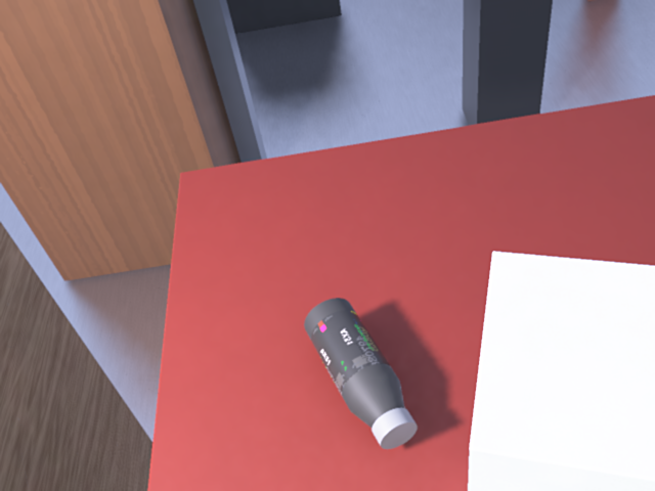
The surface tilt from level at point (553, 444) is 0 degrees.
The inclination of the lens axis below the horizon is 46 degrees.
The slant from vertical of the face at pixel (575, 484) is 0 degrees.
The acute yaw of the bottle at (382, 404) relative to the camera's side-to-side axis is 65 degrees.
